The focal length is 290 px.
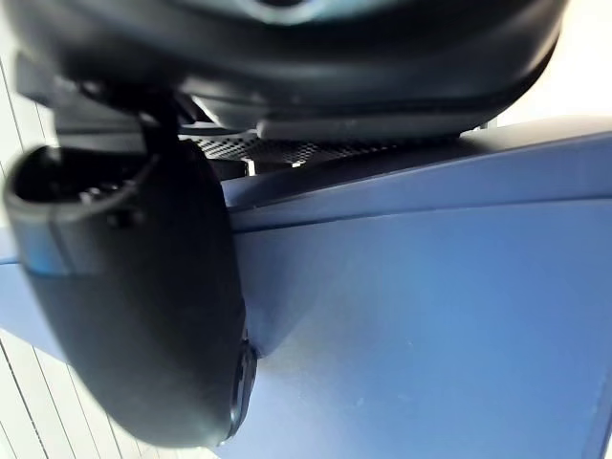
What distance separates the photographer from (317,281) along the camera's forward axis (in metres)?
0.07

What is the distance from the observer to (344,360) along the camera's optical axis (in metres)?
0.09

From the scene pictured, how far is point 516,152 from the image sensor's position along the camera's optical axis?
5.0cm

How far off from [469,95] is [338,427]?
111 millimetres

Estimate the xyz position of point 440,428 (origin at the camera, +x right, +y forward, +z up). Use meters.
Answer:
(0.041, 0.092, -0.063)

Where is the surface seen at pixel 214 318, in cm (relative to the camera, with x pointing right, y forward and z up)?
(-2.1, 6.3, -1.9)

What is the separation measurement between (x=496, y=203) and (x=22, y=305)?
0.650 feet

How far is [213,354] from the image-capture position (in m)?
0.07

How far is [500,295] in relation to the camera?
6.5 centimetres

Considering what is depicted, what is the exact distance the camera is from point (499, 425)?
0.08 metres

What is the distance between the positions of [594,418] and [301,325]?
0.08m

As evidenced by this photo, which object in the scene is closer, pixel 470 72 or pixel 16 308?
pixel 470 72

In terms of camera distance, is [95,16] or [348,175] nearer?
[95,16]

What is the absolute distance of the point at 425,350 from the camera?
7.8cm

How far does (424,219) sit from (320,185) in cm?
2.3

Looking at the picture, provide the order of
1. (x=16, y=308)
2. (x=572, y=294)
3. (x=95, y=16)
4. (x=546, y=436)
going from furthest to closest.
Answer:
(x=16, y=308), (x=546, y=436), (x=572, y=294), (x=95, y=16)

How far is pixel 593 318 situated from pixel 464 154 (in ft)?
0.16

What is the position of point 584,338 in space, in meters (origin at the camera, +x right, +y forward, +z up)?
(0.062, 0.065, -0.024)

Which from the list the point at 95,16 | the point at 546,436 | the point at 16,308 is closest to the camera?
the point at 95,16

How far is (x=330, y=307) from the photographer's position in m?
0.08

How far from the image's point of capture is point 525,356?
0.07 m

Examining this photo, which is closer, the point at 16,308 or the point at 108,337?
the point at 108,337
